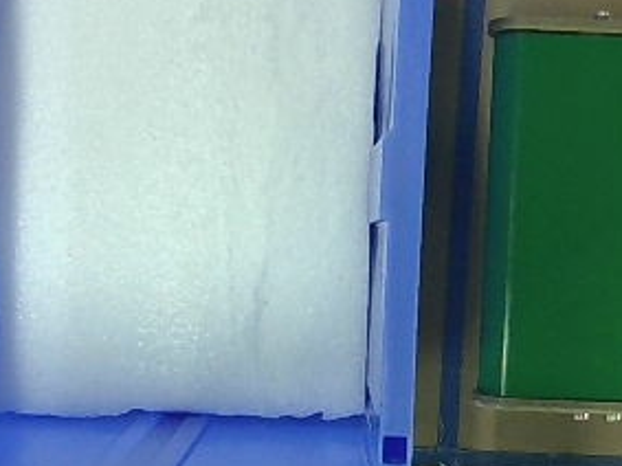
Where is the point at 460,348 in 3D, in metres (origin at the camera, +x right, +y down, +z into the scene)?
(0.072, 0.056, 0.488)

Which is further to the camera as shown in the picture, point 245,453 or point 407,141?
point 245,453

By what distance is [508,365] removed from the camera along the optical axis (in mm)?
414

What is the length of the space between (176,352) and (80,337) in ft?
0.14

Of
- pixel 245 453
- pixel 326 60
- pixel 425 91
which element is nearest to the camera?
pixel 425 91

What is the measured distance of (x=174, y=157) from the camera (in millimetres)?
455

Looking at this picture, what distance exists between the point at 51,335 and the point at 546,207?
0.22 meters

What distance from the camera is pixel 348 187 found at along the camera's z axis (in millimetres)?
453

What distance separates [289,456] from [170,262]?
0.10 metres

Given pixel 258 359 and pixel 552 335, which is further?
pixel 258 359

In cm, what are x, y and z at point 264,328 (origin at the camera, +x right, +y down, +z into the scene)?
(-2.0, 4.3, 45.4)

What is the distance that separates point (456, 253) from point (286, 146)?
0.10 metres

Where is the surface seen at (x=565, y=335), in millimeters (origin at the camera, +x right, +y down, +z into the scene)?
(105, 42, 413)

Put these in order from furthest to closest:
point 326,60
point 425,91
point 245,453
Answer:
point 326,60 → point 245,453 → point 425,91

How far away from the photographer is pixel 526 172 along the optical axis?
0.41 metres

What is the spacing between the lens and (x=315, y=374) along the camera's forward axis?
0.45 meters

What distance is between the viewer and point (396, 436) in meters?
0.35

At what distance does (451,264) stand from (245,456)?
14.5cm

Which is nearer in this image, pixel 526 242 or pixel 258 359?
pixel 526 242

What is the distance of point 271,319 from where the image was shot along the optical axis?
454mm

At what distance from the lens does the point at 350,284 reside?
45.3 centimetres

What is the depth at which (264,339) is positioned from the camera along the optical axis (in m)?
0.45

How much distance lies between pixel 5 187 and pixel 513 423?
0.850ft
